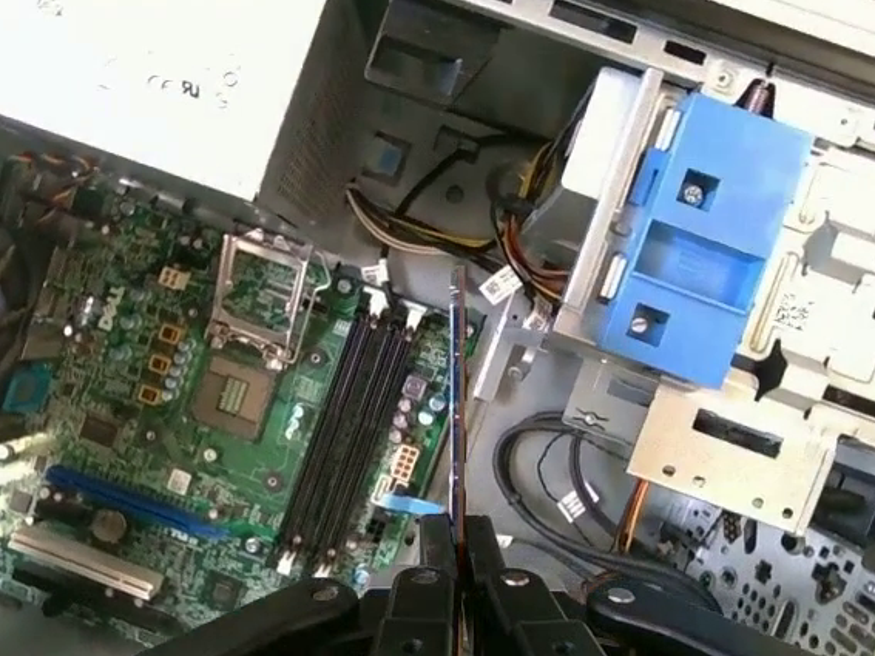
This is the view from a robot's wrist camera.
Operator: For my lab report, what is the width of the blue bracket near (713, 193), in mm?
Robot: 42
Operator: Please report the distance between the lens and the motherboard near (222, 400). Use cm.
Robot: 34.7
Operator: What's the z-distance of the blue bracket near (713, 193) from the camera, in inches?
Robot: 7.2
